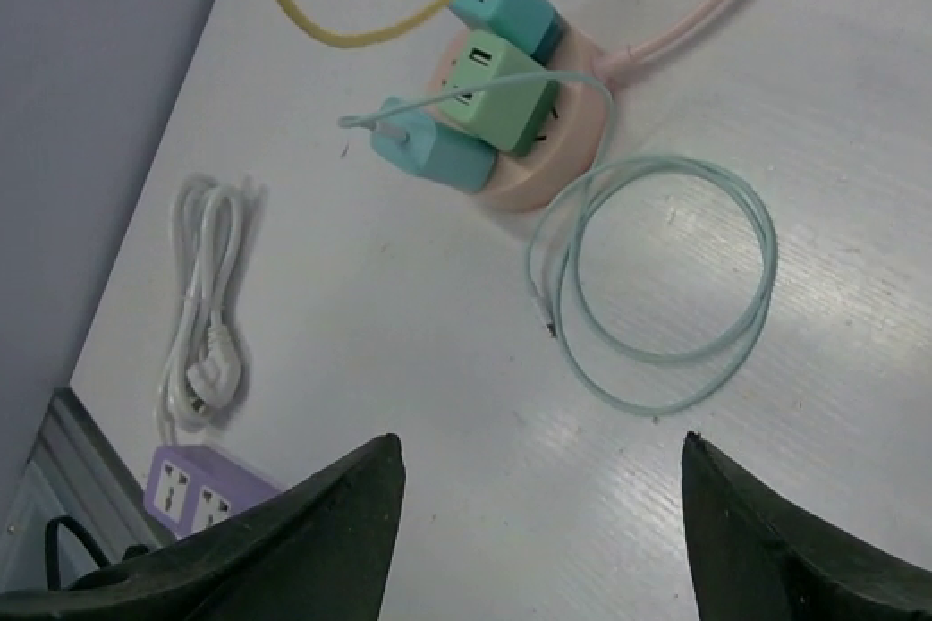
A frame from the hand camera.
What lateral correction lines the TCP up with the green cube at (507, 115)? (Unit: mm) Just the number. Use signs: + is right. -22
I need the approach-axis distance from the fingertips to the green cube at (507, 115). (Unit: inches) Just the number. 8.1
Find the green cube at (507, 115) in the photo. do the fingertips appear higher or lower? lower
